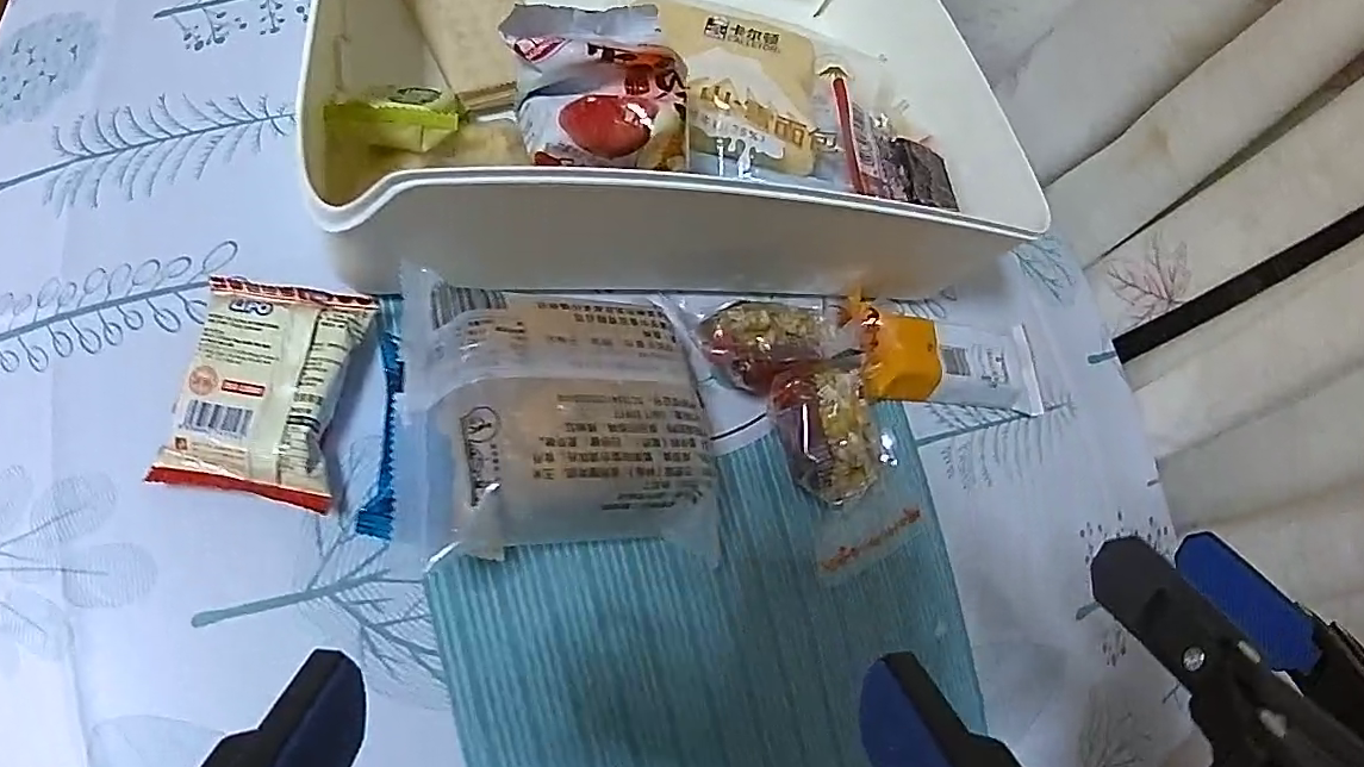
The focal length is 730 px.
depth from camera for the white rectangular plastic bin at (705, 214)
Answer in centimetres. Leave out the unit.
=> 23.5
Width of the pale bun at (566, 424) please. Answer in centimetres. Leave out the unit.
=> 9.4
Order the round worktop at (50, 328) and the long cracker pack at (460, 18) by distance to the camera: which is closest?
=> round worktop
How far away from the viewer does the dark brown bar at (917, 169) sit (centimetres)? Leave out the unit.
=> 30.6
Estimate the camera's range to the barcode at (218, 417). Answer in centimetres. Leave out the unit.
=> 22.9
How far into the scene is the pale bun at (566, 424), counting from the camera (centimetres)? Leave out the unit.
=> 22.0
